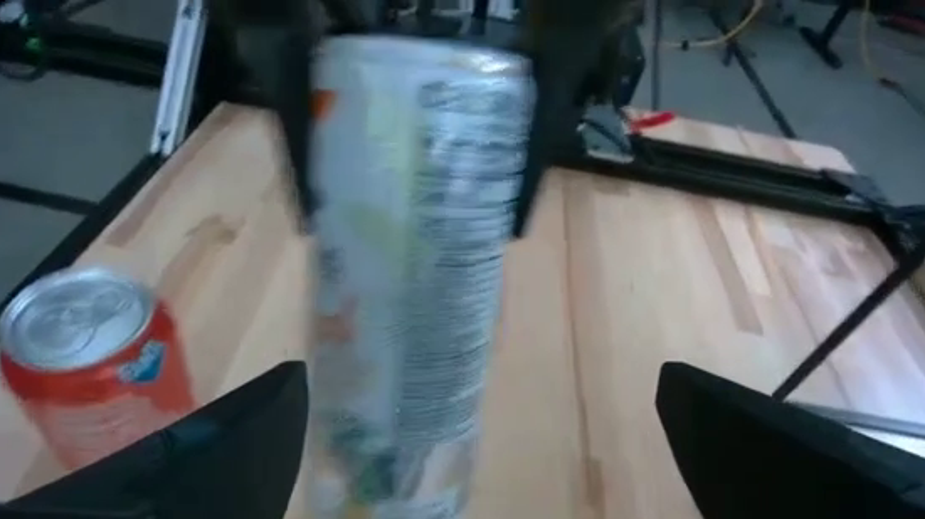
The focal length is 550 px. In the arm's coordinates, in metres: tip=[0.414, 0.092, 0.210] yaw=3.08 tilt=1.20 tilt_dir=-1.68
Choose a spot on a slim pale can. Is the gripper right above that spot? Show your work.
Slim pale can: at (414, 303)
Going straight down, the gripper lands: below the picture
Gap right in the picture ≈ -0.017 m
Gap up in the picture ≈ 0.036 m
Picture right, in the arm's axes = (cos(yaw), sin(yaw)) = (cos(3.08), sin(3.08)) = (-0.998, 0.062)
Picture up, in the arm's axes = (-sin(yaw), cos(yaw)) = (-0.062, -0.998)
Move = gap right × picture right + gap up × picture up = -0.017 × (-0.998, 0.062) + 0.036 × (-0.062, -0.998) = (0.015, -0.037) m
New position = tip + move = (0.414, 0.092) + (0.015, -0.037) = (0.429, 0.055) m
Length of the move = √(0.015² + (-0.037)²) = 0.040 m
Lined up (within 0.02 m)? 0.040 ≥ 0.02, so no
